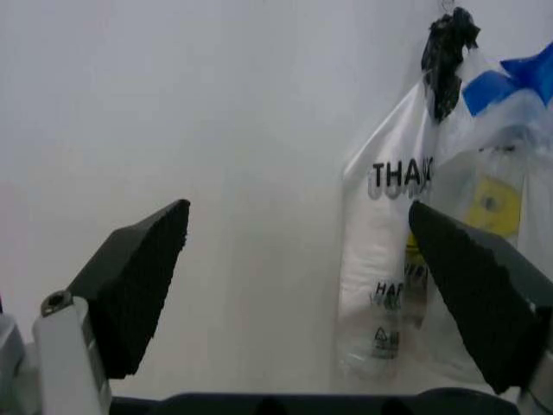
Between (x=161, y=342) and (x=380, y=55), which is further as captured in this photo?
(x=161, y=342)

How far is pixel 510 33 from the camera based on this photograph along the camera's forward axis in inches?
17.80

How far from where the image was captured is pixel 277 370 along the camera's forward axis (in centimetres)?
55.9

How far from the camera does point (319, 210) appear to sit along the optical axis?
1.660ft

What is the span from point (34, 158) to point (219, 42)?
0.371 m

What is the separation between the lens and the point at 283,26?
17.93 inches

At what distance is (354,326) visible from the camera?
0.470 meters

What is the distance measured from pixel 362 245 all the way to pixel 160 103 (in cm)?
39.0

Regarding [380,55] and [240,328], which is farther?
[240,328]

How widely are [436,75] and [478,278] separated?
1.384 ft

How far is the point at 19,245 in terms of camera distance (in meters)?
0.531

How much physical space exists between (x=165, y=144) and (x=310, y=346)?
1.288ft

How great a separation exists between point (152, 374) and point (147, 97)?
1.340ft

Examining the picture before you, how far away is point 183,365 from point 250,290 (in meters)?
0.185

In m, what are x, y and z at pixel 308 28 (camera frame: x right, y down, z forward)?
(0.054, -0.222, 0.456)

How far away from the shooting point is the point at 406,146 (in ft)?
1.465

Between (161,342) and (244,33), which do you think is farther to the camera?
(161,342)

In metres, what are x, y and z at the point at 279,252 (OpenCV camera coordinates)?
(0.009, 0.059, 0.520)

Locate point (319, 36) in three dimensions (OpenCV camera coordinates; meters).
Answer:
(0.073, -0.213, 0.457)

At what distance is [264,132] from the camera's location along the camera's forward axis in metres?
0.486

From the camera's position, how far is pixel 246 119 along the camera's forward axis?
48.2cm
